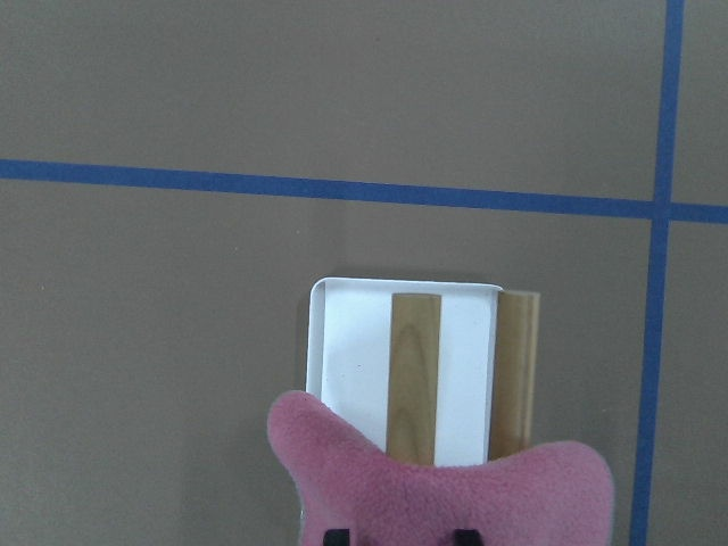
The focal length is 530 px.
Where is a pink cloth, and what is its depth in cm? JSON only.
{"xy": [547, 495], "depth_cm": 16.4}
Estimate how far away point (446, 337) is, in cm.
28.8
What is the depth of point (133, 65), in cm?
27.7
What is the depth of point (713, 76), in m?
0.294
